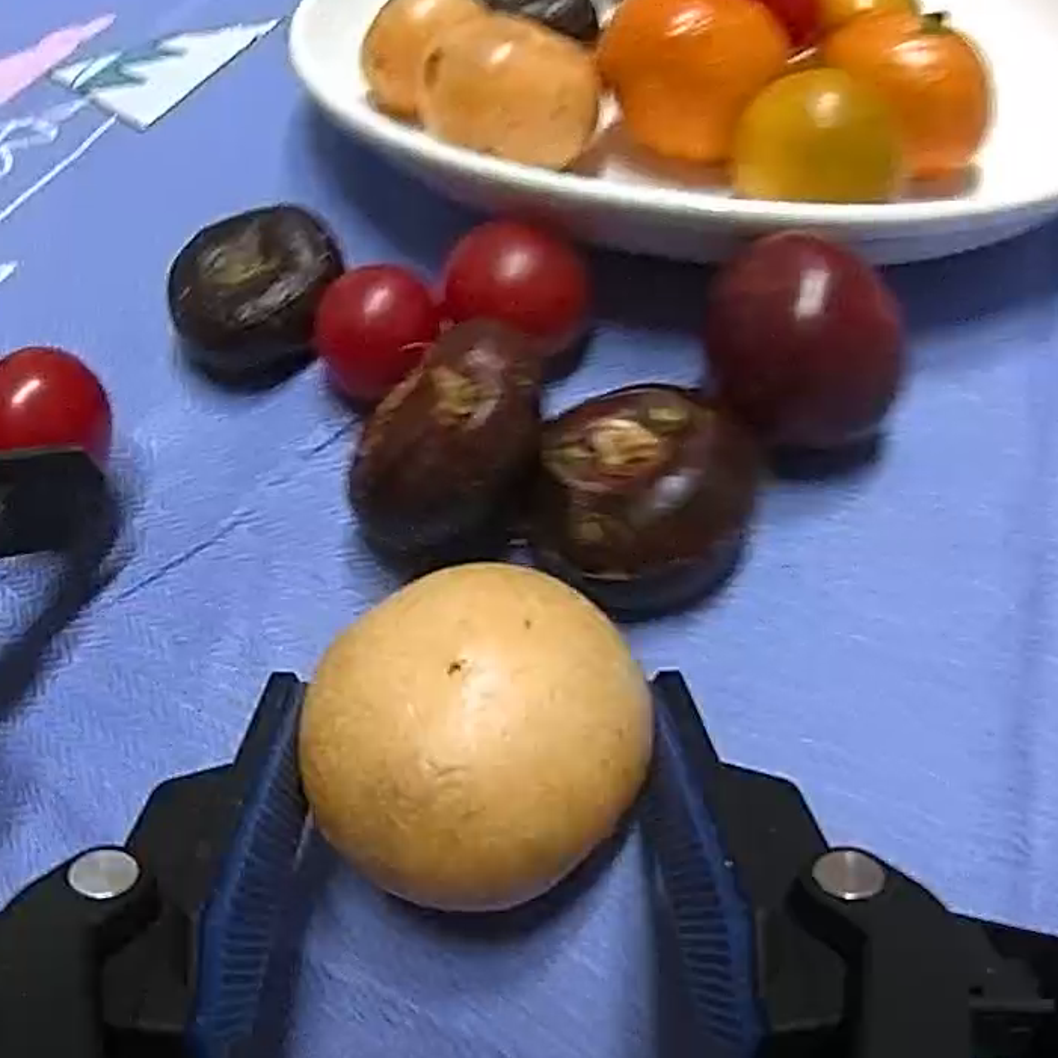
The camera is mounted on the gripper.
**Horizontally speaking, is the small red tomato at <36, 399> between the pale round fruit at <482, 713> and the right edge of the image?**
no

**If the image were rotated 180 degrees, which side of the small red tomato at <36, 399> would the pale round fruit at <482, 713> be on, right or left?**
left

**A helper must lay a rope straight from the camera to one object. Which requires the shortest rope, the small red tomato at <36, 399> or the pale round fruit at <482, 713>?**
the pale round fruit

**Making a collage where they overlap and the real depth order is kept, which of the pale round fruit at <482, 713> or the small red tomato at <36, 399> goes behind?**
the small red tomato

